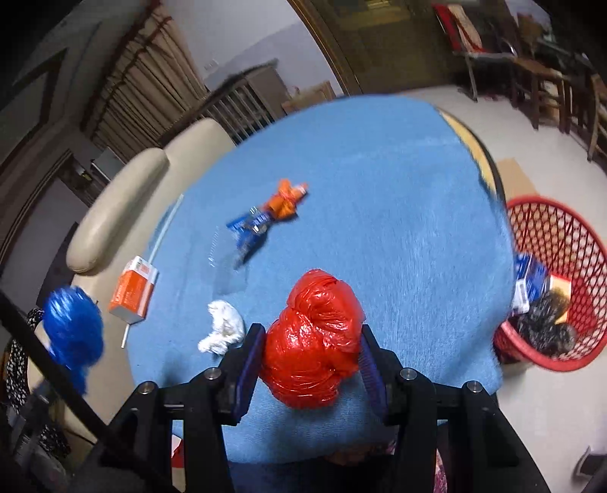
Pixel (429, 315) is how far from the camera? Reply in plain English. Seen from the camera, pixel (429, 315) lies at a depth of 17.1 centimeters.
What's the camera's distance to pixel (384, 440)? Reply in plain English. The depth of pixel (384, 440) is 13.6 centimeters.
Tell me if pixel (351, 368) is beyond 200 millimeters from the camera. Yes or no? No.
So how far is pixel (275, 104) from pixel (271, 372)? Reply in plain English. From pixel (275, 104) to pixel (271, 372) it is 237.7 centimeters.
